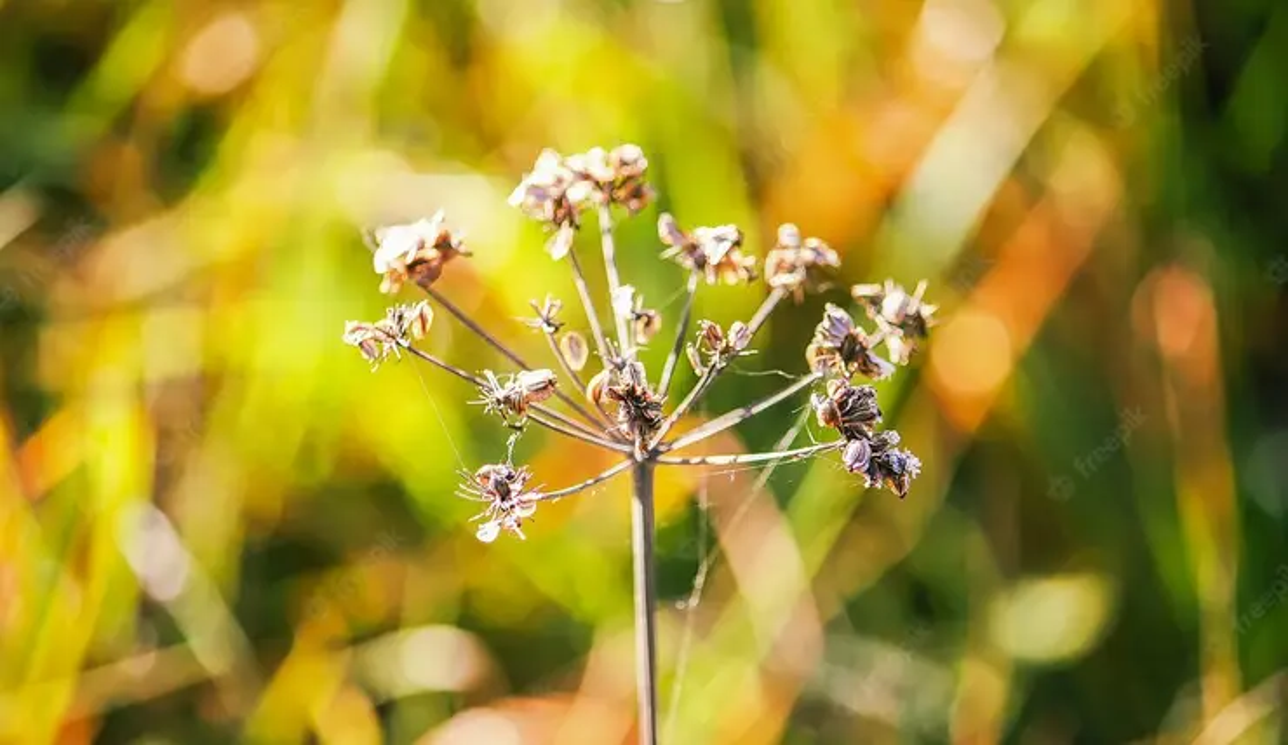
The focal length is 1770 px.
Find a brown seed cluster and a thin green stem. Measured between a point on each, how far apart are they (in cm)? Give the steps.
Brown seed cluster: at (643, 322), depth: about 23.9 cm
Thin green stem: at (737, 415), depth: about 22.6 cm
Gap across the image: about 1.7 cm
Depth gap = 23.9 - 22.6 = 1.3 cm
Total distance = sqrt(gap across the image^2 + depth gap^2) = sqrt(1.7^2 + 1.3^2) = 2.1 cm
